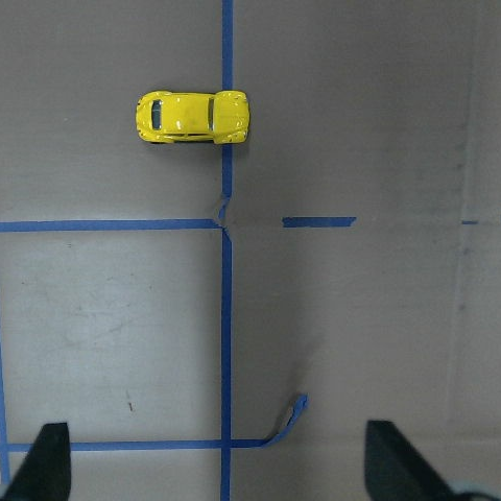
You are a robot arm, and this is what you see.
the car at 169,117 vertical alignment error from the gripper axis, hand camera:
15.0 centimeters up
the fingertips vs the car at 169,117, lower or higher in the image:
lower
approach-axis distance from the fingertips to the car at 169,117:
29.3 centimeters
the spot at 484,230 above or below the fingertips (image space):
above
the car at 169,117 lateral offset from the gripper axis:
2.4 centimeters left
